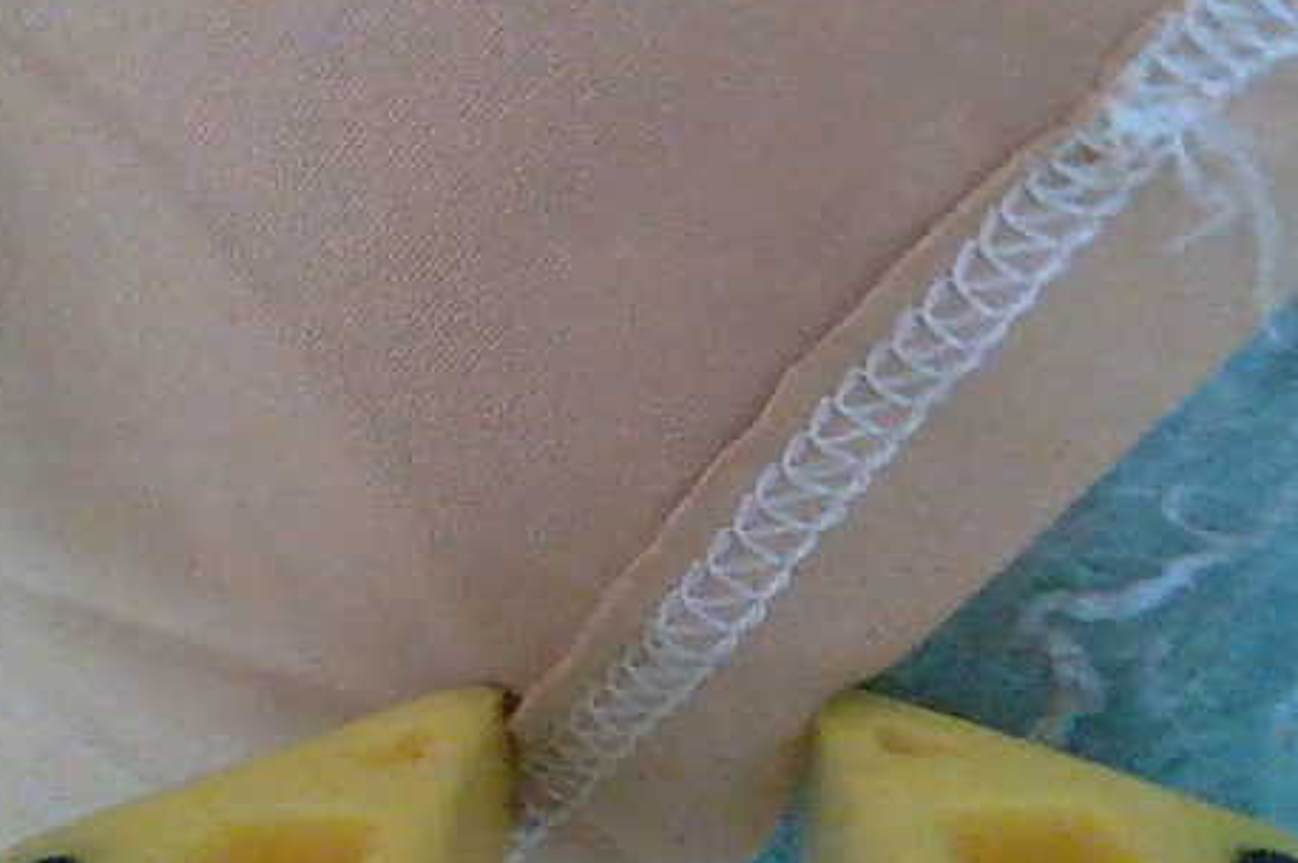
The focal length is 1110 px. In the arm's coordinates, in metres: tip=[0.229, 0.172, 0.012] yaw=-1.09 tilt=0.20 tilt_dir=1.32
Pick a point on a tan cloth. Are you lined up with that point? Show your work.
Tan cloth: pixel (350, 114)
Spot straight below the gripper: (655, 734)
Offset right in the picture ≈ -0.021 m
Offset up in the picture ≈ 0.052 m
Picture right, in the arm's axes = (cos(yaw), sin(yaw)) = (cos(-1.09), sin(-1.09)) = (0.462, -0.887)
Picture up, in the arm's axes = (-sin(yaw), cos(yaw)) = (0.887, 0.462)
Move = offset right × picture right + offset up × picture up = -0.021 × (0.462, -0.887) + 0.052 × (0.887, 0.462) = (0.036, 0.043) m
Target = tip + move = (0.229, 0.172) + (0.036, 0.043) = (0.265, 0.215) m
Length of the move = √(0.036² + 0.043²) = 0.056 m
Lined up (within 0.02 m)? 0.056 ≥ 0.02, so no
